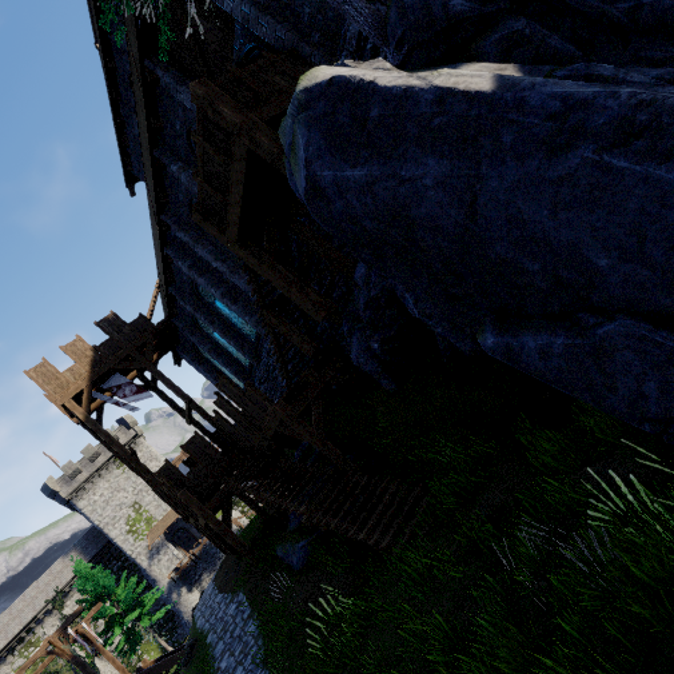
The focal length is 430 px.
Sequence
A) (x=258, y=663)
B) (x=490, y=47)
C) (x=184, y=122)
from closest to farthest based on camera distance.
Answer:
(x=490, y=47) < (x=258, y=663) < (x=184, y=122)

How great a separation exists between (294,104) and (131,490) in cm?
5432

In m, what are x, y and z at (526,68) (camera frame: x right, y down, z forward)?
(1.81, -2.55, 4.20)

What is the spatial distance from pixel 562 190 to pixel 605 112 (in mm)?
549

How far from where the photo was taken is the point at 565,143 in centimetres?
320

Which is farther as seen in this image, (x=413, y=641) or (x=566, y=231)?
(x=413, y=641)

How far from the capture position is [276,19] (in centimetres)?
938

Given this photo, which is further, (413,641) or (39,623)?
(39,623)

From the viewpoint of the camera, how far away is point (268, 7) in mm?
9477

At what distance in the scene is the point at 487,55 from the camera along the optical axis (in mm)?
4574

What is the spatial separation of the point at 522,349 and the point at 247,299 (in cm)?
1450

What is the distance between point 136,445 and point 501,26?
56284 mm

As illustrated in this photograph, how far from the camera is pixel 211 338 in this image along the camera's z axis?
76.4 ft

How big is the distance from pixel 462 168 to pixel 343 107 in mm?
1323

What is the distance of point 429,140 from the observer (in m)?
3.77

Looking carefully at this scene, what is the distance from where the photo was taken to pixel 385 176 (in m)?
4.16

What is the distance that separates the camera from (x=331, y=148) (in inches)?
172

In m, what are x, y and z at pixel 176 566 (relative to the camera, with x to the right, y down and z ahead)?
(-17.69, 25.37, 45.96)

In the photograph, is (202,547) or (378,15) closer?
(378,15)

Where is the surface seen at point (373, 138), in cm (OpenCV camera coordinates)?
(33, -184, 405)

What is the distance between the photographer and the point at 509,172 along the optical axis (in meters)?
3.51

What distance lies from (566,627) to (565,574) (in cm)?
117

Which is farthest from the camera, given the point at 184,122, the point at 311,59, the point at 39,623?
the point at 39,623
